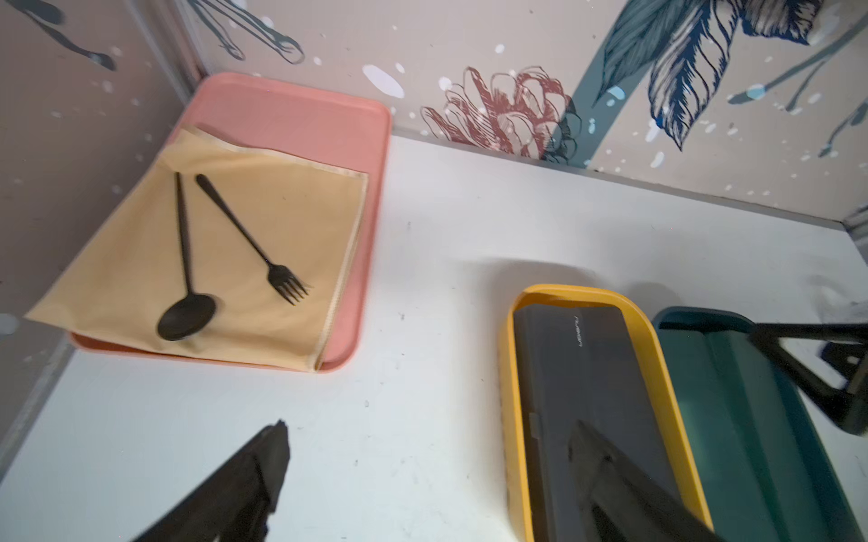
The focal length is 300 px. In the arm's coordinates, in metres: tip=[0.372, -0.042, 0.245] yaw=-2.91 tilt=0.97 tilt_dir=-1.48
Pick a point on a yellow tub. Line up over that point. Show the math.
Yellow tub: pixel (511, 399)
Spot straight below the gripper: (384, 437)
Gap right in the image ≈ 0.112 m
Gap up in the image ≈ 0.027 m
Image right, in the arm's axes = (cos(yaw), sin(yaw)) = (cos(-2.91), sin(-2.91)) = (-0.973, -0.230)
Image up, in the arm's axes = (-sin(yaw), cos(yaw)) = (0.230, -0.973)
Move = gap right * image right + gap up * image up = 0.112 * (-0.973, -0.230) + 0.027 * (0.230, -0.973) = (-0.103, -0.052) m
New position = tip + move = (0.372, -0.042) + (-0.103, -0.052) = (0.269, -0.094) m
Length of the move = sqrt((-0.103)^2 + (-0.052)^2) = 0.115 m
Lined up before the move (within 0.02 m)? 0.115 >= 0.02, so no
